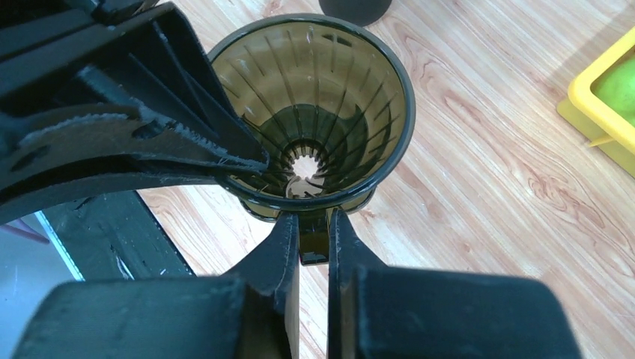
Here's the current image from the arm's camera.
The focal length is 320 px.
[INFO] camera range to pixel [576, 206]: 33 cm.
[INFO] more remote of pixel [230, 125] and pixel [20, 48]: Pixel [230, 125].
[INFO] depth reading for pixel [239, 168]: 15 cm.
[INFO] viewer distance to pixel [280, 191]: 16 cm.
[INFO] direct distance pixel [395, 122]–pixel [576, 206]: 30 cm.
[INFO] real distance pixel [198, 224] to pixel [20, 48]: 35 cm.
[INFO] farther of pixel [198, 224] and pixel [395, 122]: Pixel [198, 224].
